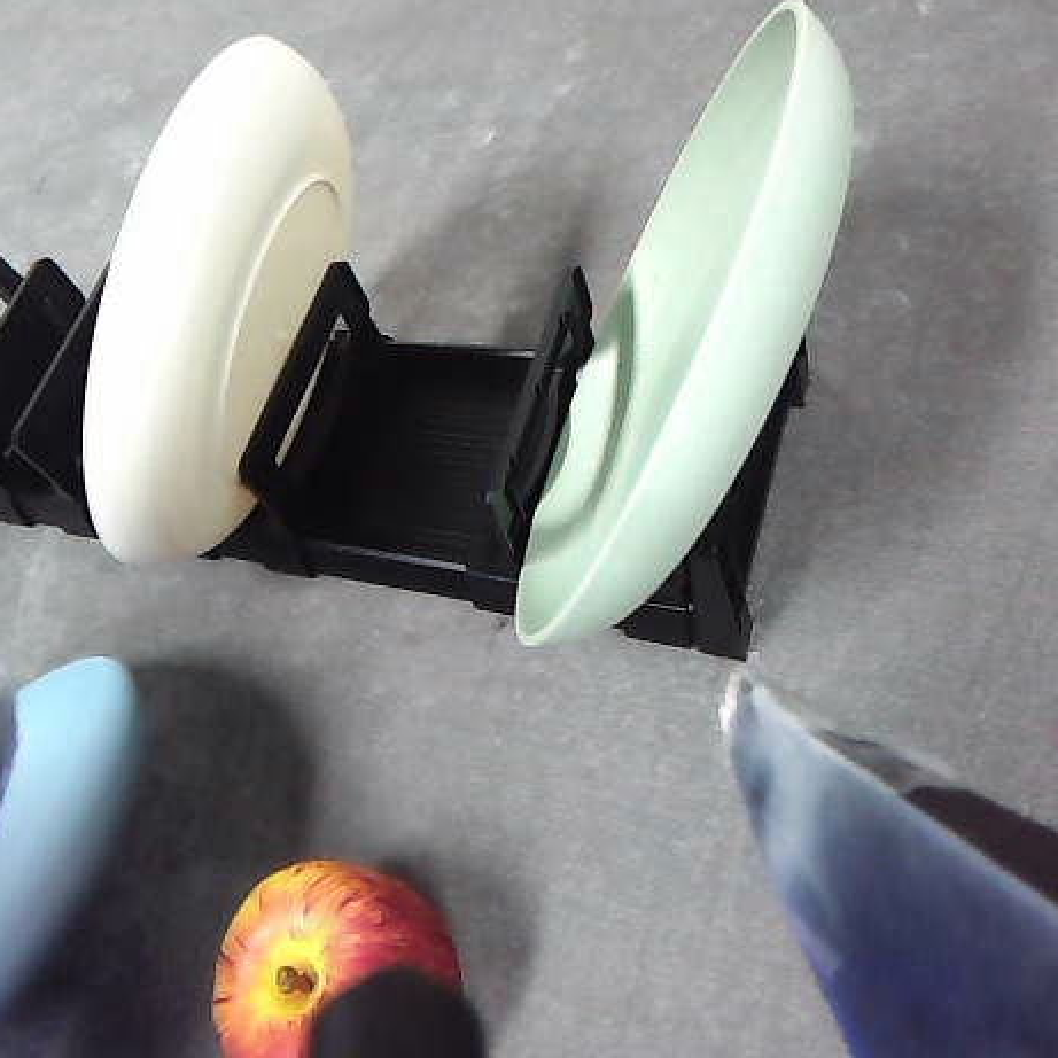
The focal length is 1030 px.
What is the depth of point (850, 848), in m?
0.106
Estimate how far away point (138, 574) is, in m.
0.480
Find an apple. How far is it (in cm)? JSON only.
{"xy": [327, 921], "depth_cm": 29.9}
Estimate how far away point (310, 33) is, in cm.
65.3
